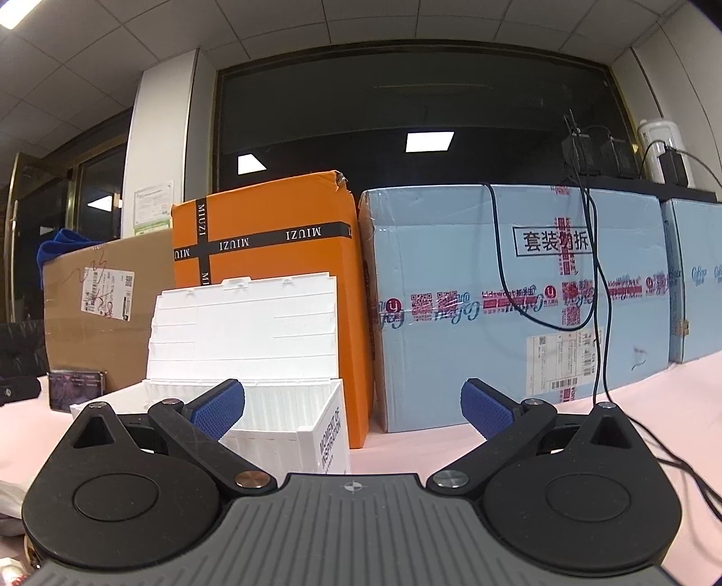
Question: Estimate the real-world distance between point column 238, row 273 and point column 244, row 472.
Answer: They're about 30.5 cm apart.

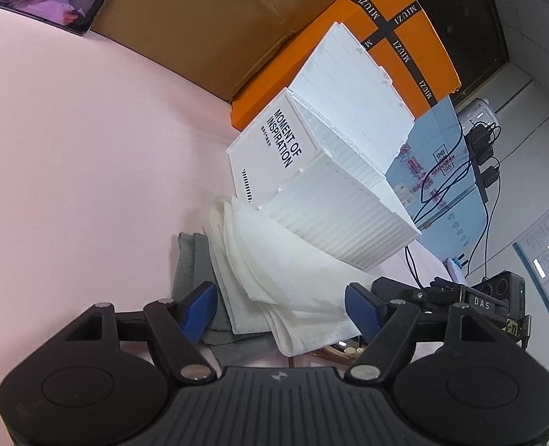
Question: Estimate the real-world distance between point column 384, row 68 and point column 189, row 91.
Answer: They're about 25.5 cm apart.

